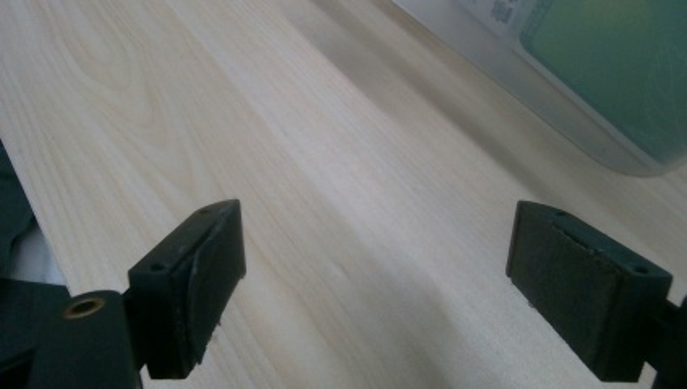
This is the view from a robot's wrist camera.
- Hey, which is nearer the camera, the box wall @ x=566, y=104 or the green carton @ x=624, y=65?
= green carton
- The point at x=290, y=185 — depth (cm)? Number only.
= 16.3
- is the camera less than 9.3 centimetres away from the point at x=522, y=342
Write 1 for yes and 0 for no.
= 0
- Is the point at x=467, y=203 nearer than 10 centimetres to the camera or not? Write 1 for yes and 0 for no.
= 0
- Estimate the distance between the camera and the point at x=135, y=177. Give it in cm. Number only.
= 16.6
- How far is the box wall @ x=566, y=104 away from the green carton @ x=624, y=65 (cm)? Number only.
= 3.2
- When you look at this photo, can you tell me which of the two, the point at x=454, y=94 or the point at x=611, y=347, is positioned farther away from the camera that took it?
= point at x=454, y=94
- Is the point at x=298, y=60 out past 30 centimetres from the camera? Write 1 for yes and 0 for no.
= 0
